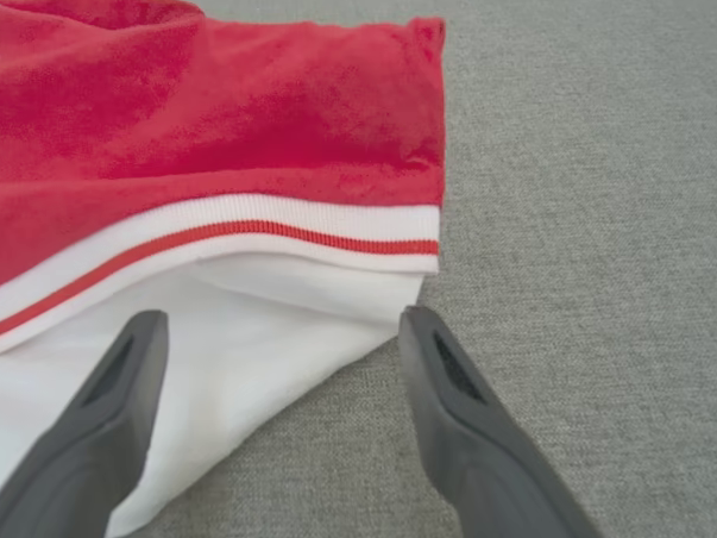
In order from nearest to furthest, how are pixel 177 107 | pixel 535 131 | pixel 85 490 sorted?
pixel 85 490 < pixel 177 107 < pixel 535 131

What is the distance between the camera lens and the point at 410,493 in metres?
0.138

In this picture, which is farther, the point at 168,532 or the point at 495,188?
the point at 495,188

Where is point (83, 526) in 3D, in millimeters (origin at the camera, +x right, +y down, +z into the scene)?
(-35, 33, 70)

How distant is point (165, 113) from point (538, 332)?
0.389 ft

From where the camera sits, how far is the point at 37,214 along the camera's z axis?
5.67 inches

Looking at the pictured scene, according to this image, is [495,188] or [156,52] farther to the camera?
[495,188]

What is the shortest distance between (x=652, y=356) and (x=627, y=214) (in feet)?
0.177

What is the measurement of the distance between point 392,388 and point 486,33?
0.196 meters

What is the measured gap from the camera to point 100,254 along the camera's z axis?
142 millimetres

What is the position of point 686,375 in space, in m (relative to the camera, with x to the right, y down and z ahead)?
(0.086, 0.028, 0.159)

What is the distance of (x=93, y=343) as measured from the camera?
5.78 inches

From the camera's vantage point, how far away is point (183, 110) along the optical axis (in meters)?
0.153

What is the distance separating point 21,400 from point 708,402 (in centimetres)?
17.7

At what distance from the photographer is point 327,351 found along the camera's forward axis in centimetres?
14.9

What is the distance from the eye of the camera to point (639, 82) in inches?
9.86

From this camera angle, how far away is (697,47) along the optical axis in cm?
27.5

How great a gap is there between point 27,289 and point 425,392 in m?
0.112

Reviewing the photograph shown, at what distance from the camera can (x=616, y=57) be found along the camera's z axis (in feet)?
0.874

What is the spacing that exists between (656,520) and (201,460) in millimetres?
107

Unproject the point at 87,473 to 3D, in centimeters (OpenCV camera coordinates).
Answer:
(-3.6, 2.7, 7.2)

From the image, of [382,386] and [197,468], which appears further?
[382,386]

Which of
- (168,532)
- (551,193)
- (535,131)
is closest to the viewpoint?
(168,532)
